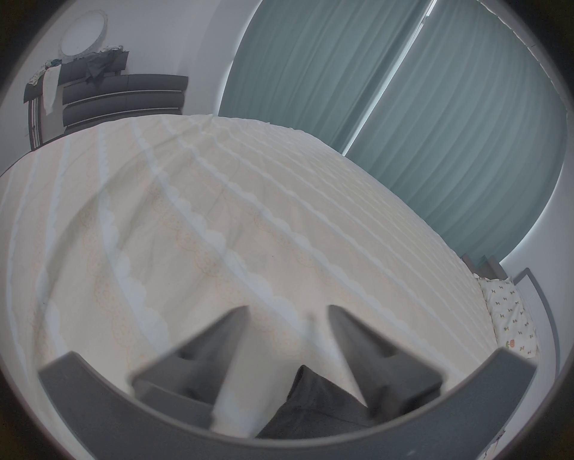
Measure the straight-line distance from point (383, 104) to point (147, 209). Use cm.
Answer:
The distance is about 138.3 centimeters.
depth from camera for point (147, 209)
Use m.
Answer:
About 0.118 meters.
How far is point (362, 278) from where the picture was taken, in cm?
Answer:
Depth: 17.6 centimeters.
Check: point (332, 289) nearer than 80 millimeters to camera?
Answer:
No
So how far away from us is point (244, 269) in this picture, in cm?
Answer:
Around 12.5 centimeters.
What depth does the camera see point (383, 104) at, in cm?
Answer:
I'd say 80.1 centimeters.
